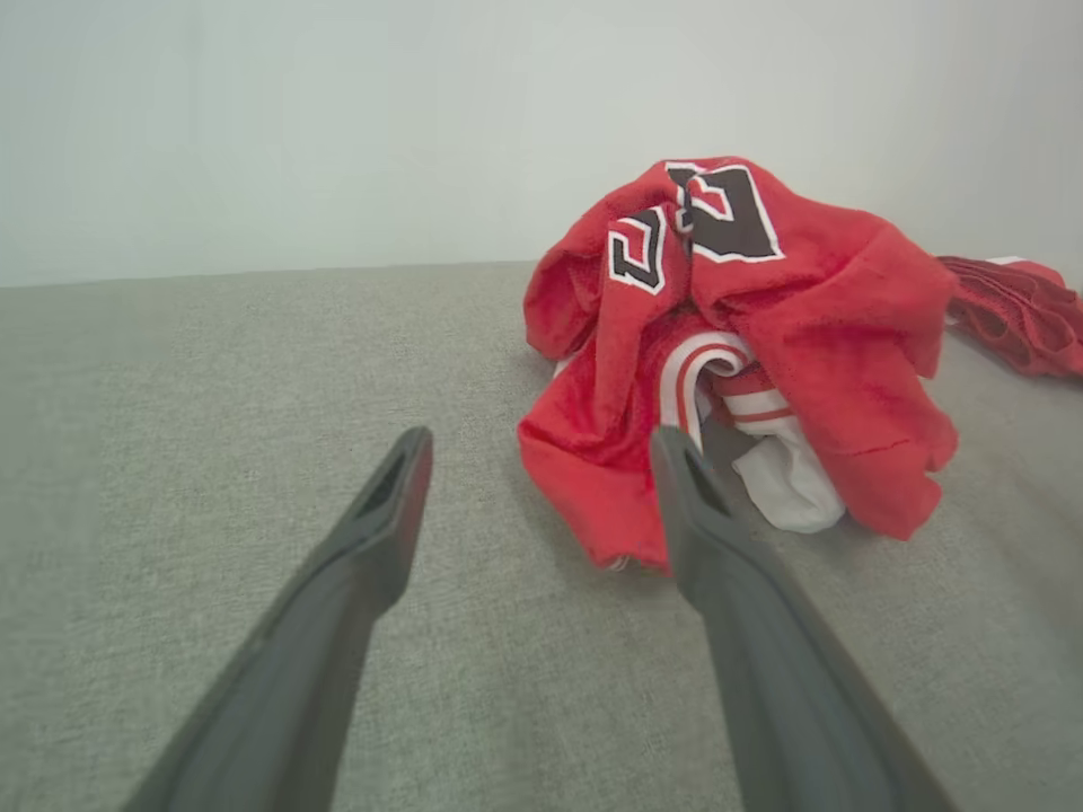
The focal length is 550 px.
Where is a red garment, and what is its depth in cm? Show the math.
Position in the image: (1015, 308)
Edges: (1030, 376), (1081, 301)
Span in the image = sqrt((1081 - 1030)^2 + (376 - 301)^2) = 91 px
Real span: about 5.6 cm
Distance from the camera = focal length * real span / span in the image = 550 * 5.6 / 91 = 33.8 cm
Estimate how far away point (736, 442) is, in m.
0.265
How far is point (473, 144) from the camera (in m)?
0.534
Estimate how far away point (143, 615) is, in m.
0.171
